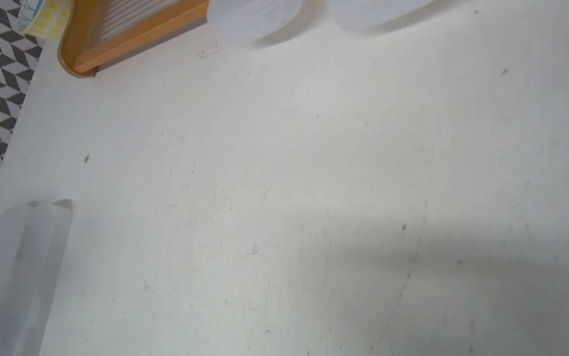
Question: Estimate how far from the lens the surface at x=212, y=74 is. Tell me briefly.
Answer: 10.1 inches.

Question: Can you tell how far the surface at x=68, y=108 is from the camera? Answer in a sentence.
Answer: Its depth is about 15.8 inches.

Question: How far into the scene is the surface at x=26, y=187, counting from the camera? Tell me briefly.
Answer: 15.8 inches or so.

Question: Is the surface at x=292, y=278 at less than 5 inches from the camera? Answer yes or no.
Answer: no

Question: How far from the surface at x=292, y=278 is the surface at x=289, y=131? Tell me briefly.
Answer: About 3.5 inches apart.

